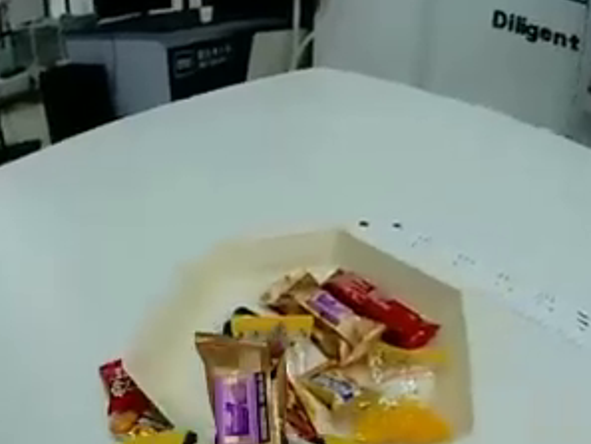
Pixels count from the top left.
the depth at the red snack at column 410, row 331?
26.0 centimetres
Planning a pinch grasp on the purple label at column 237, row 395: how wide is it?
1.7 centimetres
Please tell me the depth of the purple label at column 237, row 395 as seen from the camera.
13.9 centimetres
